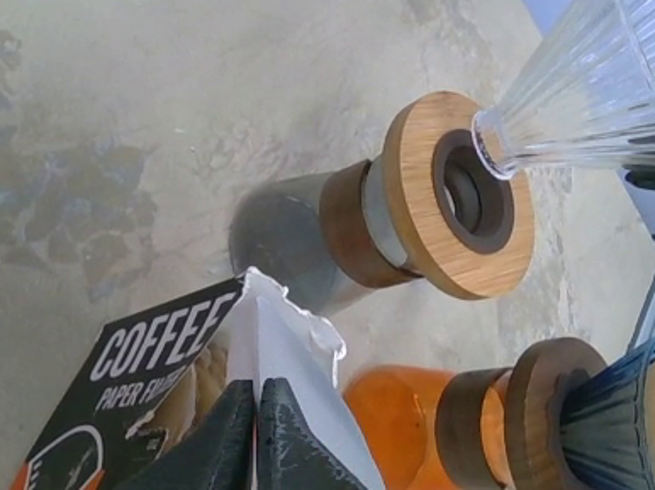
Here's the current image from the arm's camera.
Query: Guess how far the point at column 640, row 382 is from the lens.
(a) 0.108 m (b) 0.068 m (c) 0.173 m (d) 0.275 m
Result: (d) 0.275 m
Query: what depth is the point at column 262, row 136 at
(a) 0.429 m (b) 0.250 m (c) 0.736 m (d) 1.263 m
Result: (a) 0.429 m
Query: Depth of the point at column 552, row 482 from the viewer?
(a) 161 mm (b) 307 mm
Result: (b) 307 mm
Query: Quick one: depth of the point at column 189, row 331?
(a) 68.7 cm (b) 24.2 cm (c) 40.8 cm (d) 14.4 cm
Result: (b) 24.2 cm
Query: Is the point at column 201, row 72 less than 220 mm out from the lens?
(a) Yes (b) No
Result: (b) No
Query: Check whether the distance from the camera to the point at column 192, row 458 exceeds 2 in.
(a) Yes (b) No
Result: (a) Yes
